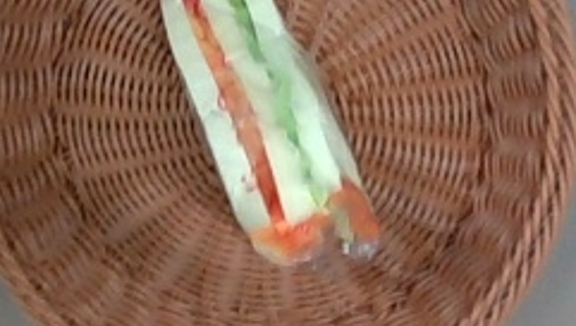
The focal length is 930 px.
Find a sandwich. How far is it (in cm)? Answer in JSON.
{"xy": [263, 108], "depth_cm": 37.9}
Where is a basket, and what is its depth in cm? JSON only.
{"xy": [53, 253], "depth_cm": 46.4}
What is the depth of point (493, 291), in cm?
44.0
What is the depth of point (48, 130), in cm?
46.7
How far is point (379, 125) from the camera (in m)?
0.461
